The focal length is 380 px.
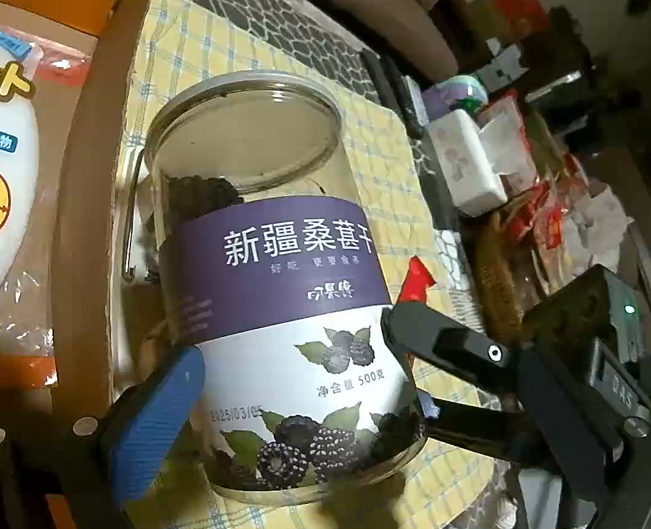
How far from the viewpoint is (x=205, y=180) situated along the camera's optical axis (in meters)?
0.12

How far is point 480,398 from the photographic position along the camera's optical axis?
1.434 ft

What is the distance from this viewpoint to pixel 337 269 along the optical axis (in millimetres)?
119

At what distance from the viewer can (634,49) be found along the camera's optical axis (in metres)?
2.04

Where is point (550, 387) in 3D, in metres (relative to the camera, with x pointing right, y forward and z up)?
(0.055, 0.078, -0.032)

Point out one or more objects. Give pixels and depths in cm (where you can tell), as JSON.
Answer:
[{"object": "clear jar", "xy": [278, 284]}, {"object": "cluttered side table", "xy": [517, 186], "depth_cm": 57.3}]

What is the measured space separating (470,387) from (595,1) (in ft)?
9.40

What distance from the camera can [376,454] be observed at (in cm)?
10.6

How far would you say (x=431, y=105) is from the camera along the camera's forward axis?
66.0 centimetres

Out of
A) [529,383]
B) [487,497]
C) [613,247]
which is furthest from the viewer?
[613,247]

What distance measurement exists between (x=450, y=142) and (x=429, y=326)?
0.52 metres

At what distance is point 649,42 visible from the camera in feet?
6.32

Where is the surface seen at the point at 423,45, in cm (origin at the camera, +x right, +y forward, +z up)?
(34.0, 114.5, 78.2)

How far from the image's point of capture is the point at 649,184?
1438mm

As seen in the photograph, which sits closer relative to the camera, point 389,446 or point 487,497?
point 389,446

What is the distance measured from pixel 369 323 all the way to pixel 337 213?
0.125 feet

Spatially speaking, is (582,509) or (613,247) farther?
(613,247)

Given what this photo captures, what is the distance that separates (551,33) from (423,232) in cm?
229.0
